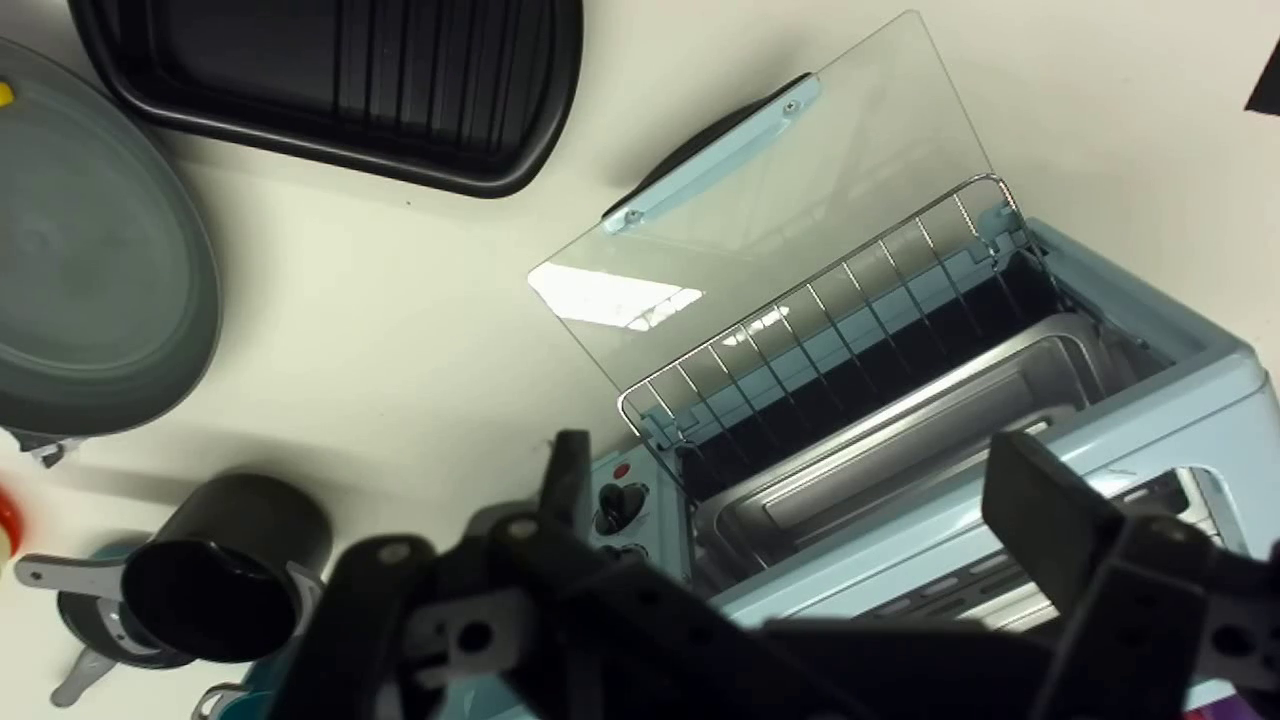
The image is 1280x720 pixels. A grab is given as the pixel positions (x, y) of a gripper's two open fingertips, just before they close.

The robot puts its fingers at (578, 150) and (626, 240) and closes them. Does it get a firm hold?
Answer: No

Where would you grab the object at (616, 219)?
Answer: [[684, 119], [726, 183]]

